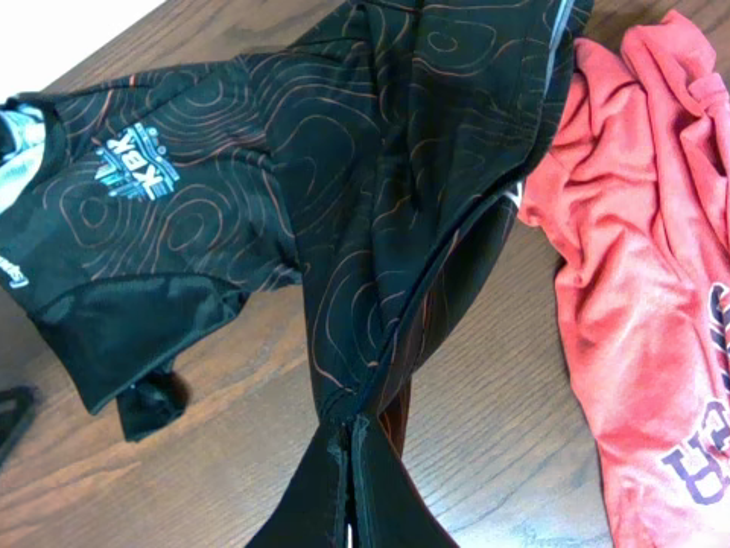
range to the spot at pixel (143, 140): 41 centimeters.
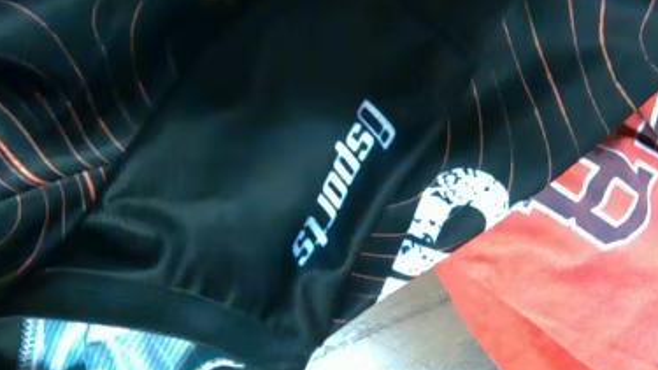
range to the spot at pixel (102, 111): 20 centimeters.
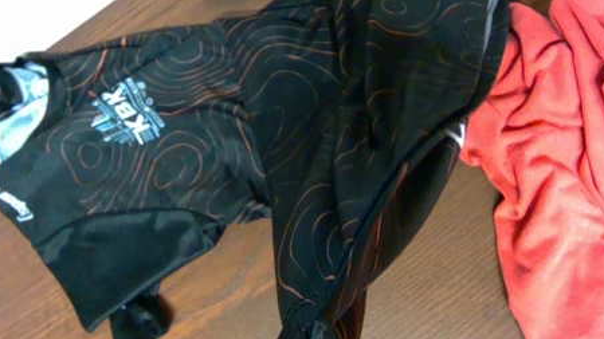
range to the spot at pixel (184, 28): 45 centimeters.
